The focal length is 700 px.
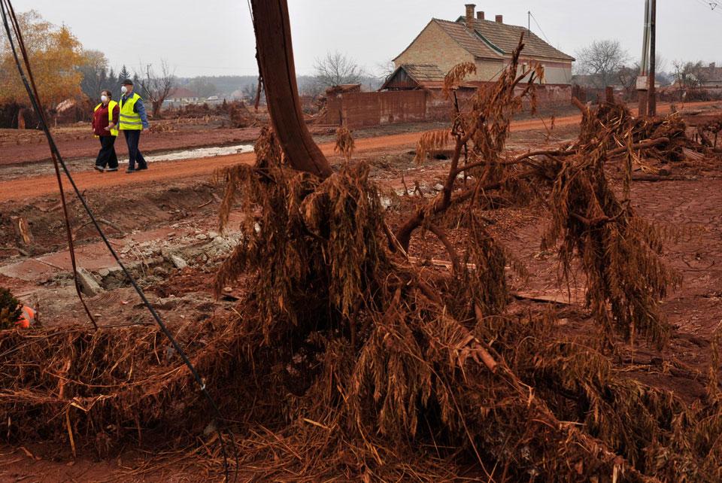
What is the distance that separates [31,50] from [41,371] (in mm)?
56434

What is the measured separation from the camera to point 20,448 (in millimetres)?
4797

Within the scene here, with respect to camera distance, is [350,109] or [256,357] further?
[350,109]

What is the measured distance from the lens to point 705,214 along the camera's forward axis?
11773 mm

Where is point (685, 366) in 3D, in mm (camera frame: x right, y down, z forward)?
(2439, 941, 5242)

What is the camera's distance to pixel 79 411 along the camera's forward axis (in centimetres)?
479

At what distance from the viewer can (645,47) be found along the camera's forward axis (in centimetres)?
2403

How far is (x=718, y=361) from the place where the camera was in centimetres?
448

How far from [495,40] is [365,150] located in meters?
35.4

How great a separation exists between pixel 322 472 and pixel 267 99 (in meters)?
2.48

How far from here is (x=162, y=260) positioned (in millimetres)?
9023

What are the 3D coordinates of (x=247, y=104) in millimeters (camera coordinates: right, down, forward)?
(-9255, -11088, 56656)

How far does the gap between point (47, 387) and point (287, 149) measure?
243 centimetres

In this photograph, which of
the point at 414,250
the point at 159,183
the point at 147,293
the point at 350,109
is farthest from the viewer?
the point at 350,109

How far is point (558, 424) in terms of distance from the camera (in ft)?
12.6

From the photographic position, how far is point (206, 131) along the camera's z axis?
29719mm

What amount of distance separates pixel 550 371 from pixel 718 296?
381 centimetres

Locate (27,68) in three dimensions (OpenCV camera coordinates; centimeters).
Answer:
(-212, -110, 444)

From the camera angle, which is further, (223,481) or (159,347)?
(159,347)

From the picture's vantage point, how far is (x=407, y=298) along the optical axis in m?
4.65

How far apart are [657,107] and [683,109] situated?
1914 mm

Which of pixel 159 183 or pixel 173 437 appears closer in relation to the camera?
pixel 173 437

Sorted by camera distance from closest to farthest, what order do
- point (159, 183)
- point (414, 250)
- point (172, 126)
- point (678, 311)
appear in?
1. point (678, 311)
2. point (414, 250)
3. point (159, 183)
4. point (172, 126)
